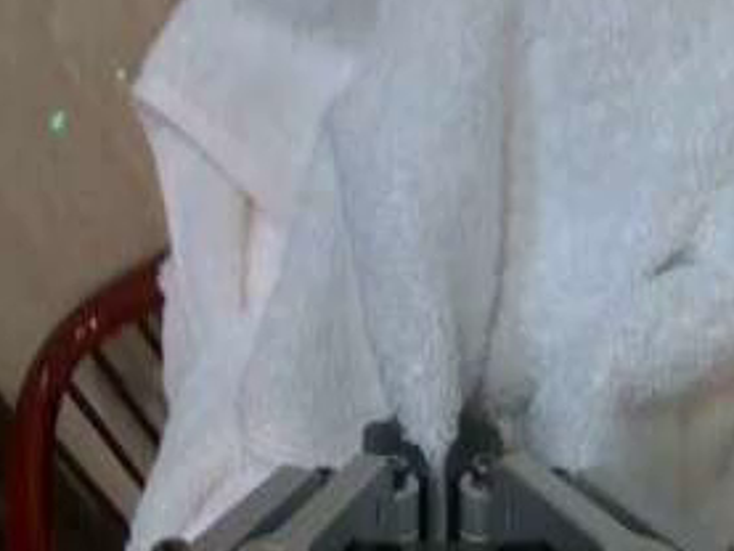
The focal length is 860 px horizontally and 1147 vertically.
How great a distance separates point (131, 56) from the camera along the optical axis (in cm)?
34.9

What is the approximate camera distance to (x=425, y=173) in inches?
7.50

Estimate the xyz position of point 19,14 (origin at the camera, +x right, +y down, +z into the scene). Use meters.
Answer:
(-0.135, -0.076, 0.331)

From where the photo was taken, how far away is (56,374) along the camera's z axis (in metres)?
0.383

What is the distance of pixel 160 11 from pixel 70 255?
11.0cm

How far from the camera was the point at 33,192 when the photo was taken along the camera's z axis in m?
0.379

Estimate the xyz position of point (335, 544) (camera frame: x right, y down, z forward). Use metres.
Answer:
(-0.006, 0.035, 0.156)

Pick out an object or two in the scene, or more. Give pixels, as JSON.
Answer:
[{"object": "towel", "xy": [589, 120]}]

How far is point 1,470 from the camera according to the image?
0.441 meters

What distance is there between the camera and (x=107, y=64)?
1.146 ft

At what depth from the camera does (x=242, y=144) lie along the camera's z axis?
28.4cm

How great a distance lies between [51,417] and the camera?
375mm
